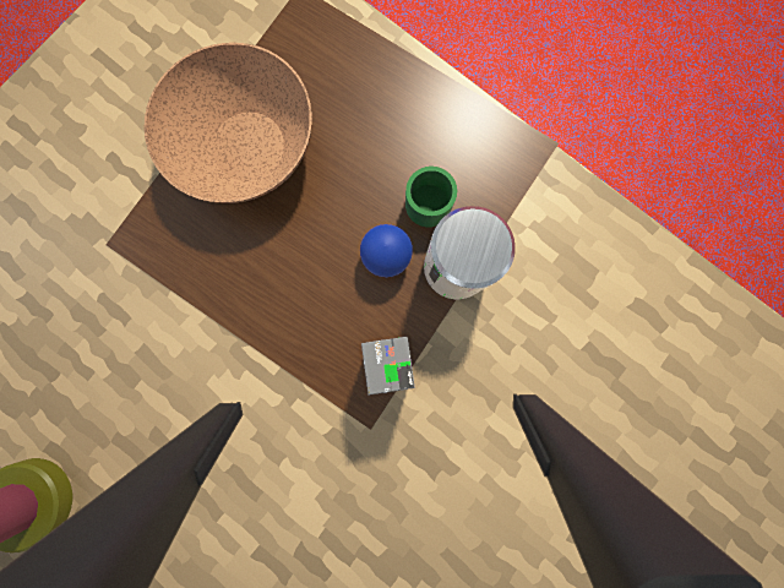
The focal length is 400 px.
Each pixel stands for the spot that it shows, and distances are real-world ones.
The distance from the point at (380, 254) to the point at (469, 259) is 9.9 centimetres.
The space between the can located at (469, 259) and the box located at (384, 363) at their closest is 6.1 centimetres.
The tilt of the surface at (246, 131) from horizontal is 0°.
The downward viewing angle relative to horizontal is 84°.
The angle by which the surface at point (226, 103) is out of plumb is 48°.
